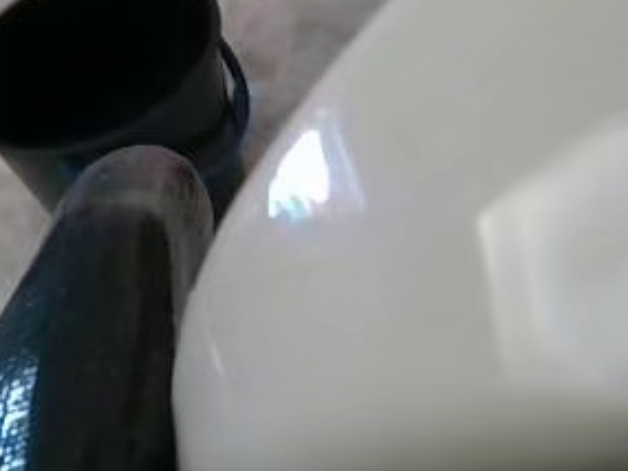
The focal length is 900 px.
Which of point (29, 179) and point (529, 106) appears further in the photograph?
point (29, 179)

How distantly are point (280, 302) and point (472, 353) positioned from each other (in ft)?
0.057

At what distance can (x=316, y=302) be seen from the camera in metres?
0.076

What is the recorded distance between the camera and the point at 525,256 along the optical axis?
6.8 cm

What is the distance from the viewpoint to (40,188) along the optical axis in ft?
2.792

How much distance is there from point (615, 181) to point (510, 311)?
0.012 meters

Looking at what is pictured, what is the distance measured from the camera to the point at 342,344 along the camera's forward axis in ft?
0.239

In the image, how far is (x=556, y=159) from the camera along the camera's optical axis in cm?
6.8

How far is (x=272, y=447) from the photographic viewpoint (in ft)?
0.250

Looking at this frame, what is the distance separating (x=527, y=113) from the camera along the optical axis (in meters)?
0.069

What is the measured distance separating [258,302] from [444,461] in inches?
0.80

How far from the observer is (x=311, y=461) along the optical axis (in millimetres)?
75

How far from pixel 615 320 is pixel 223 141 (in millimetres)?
849

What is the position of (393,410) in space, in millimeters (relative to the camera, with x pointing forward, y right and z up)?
(70, 6, -13)

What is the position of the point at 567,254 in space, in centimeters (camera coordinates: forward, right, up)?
(6.7, 1.8, -0.1)

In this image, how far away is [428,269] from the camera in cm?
7.1

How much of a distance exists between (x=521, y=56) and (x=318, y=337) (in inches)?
1.07

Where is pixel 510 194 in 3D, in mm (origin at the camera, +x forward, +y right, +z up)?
(69, 14, 3)
